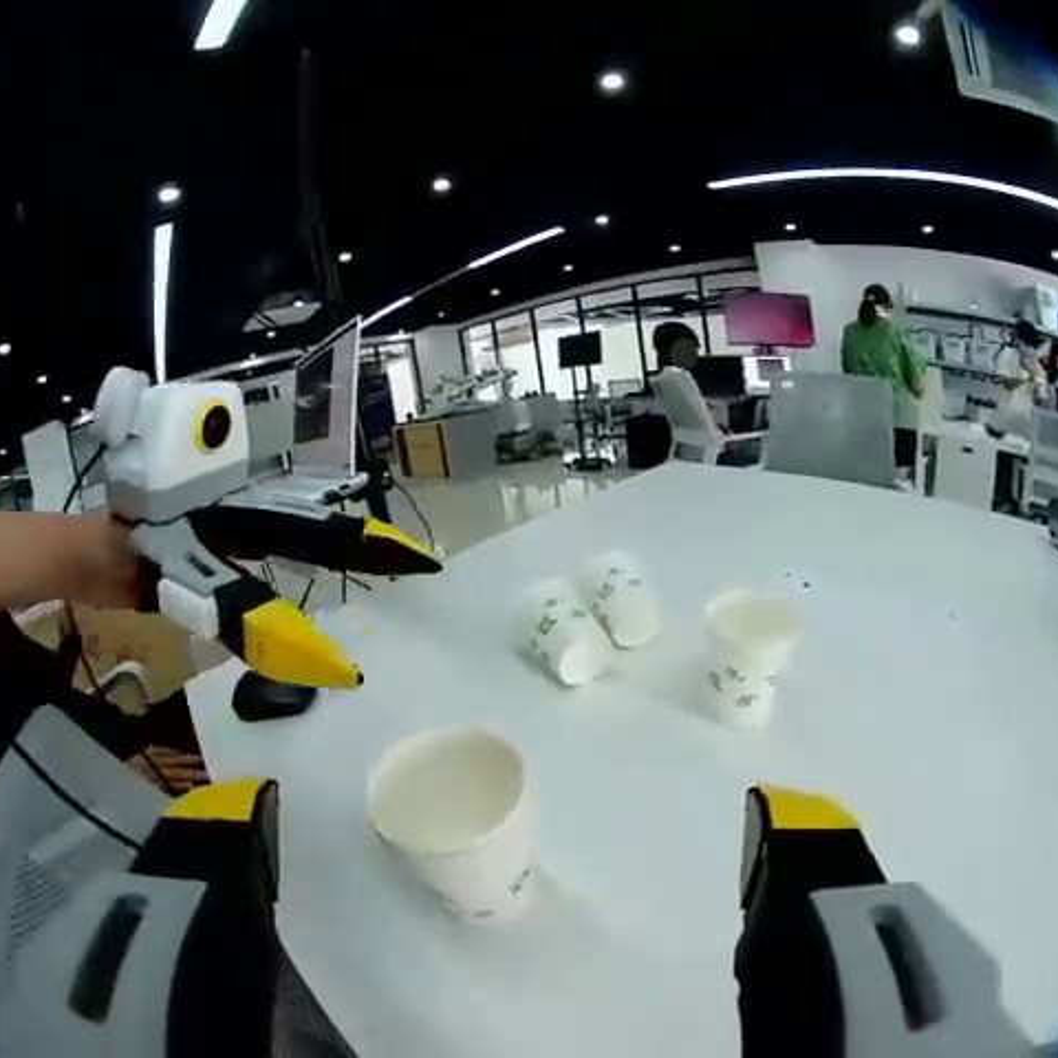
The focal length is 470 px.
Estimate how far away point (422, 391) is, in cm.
554.0
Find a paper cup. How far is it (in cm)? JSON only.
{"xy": [616, 589], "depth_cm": 42.8}
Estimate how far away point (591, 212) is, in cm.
326.7
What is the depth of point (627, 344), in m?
5.045
